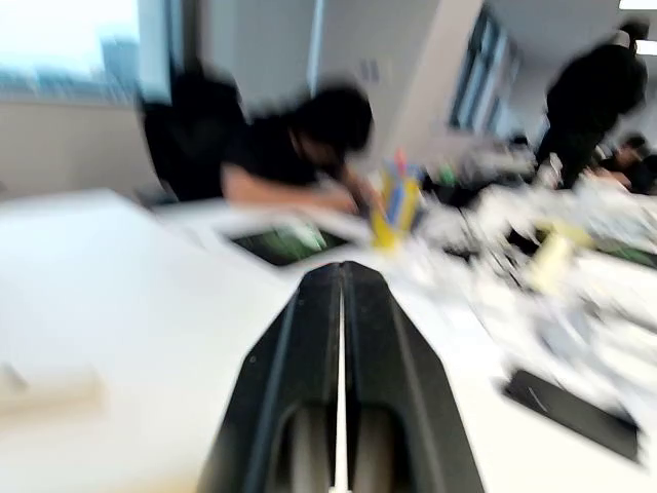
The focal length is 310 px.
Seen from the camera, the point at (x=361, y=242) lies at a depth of 77 centimeters.
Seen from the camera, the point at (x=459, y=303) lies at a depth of 56 centimeters.
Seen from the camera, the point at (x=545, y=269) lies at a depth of 72 centimeters.
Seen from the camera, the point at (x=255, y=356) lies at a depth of 6 centimeters.
